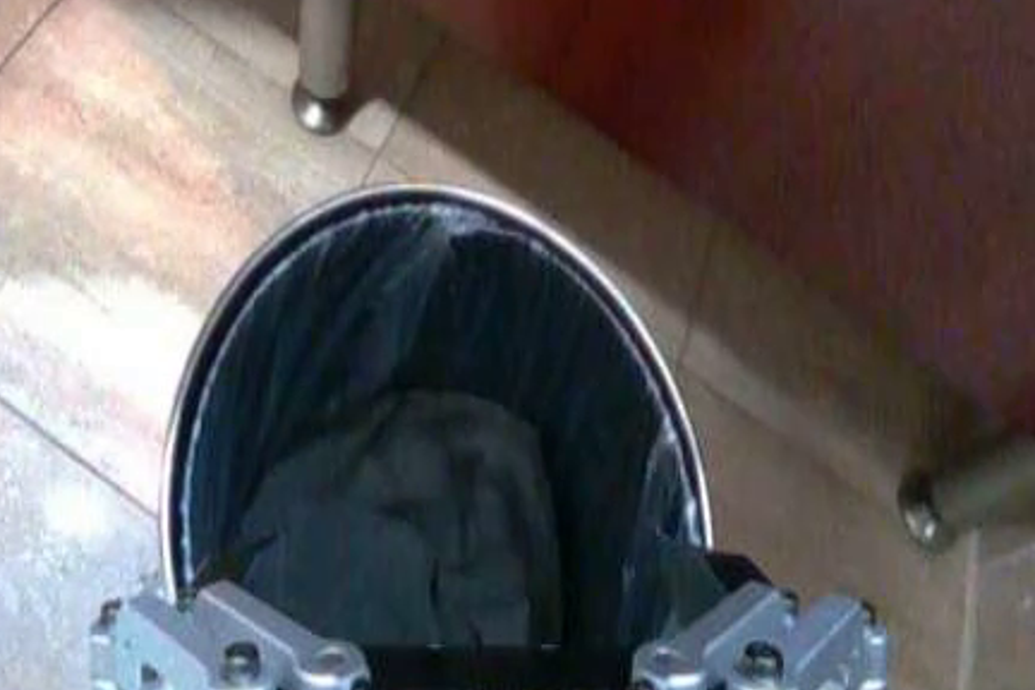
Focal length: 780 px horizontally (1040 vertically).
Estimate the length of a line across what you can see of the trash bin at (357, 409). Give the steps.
Physical size: about 22.2 cm
Edges: (179, 400), (688, 426)
Size in the image = sqrt((688 - 179)^2 + (426 - 400)^2) = 510 px
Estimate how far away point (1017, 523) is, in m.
0.649
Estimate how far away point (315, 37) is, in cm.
64.1
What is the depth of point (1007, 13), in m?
0.368
